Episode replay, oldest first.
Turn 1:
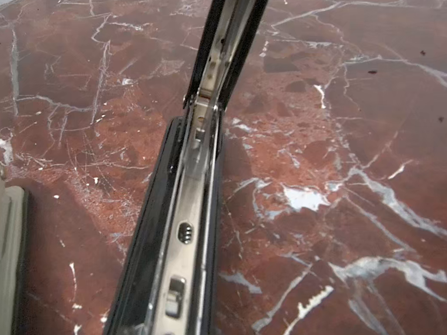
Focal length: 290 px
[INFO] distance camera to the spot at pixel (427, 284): 14 cm.
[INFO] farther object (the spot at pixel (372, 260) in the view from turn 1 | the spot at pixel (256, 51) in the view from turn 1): The spot at pixel (256, 51) in the view from turn 1.
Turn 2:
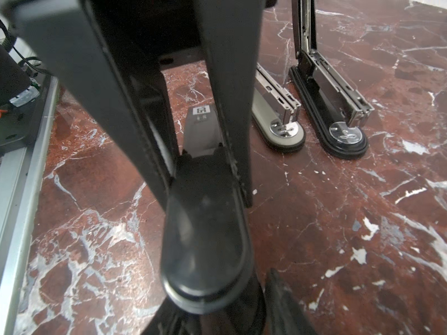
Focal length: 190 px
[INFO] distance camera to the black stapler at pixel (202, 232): 6 cm.
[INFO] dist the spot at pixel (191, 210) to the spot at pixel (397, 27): 48 cm.
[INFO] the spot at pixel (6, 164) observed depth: 21 cm.
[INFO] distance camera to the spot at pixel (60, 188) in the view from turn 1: 17 cm.
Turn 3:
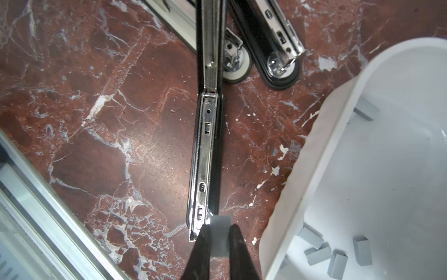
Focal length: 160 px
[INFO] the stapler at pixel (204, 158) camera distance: 16 cm.
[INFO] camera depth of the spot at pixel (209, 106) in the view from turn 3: 16 cm.
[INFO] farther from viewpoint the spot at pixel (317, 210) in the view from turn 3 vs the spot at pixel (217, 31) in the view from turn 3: The spot at pixel (317, 210) in the view from turn 3.
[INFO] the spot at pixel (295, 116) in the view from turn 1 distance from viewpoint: 21 cm.
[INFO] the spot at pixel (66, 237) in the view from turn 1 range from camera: 15 cm.
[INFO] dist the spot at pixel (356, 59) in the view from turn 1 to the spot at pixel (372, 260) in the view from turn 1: 17 cm.
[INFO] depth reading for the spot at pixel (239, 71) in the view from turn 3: 17 cm.
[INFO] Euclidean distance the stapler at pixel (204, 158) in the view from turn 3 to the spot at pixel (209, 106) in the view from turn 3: 5 cm.
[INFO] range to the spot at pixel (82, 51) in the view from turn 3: 19 cm.
